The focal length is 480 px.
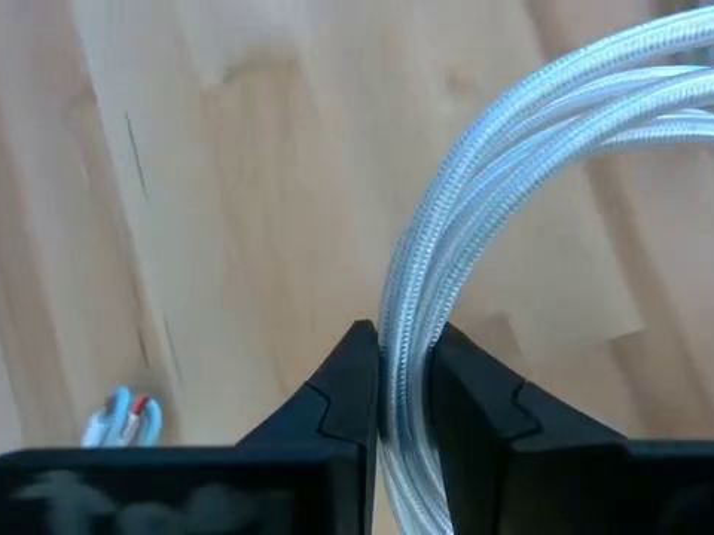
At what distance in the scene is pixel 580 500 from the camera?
47mm

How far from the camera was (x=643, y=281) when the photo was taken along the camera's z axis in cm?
16.9

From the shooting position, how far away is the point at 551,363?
173mm

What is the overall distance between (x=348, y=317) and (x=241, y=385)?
0.168ft

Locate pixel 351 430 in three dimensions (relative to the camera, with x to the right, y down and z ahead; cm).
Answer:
(-0.1, 2.1, 6.2)

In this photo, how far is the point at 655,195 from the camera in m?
0.170

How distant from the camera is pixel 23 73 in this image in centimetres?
21.6

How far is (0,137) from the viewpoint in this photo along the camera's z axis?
0.217 meters

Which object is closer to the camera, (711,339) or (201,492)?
(201,492)

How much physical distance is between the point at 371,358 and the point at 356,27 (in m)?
0.154

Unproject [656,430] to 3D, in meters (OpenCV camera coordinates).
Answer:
(0.105, 0.057, 0.166)

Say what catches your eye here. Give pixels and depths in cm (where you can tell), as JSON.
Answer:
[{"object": "wooden table", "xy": [70, 179], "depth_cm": 20.9}, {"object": "coiled white cable", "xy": [536, 150]}]

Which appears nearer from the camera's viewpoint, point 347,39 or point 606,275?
point 606,275

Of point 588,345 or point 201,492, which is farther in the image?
point 588,345

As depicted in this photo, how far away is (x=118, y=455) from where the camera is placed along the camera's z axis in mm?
35

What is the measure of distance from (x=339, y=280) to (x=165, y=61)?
120 mm

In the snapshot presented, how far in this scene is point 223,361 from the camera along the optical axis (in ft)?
0.636

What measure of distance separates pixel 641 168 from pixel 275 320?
0.482 ft
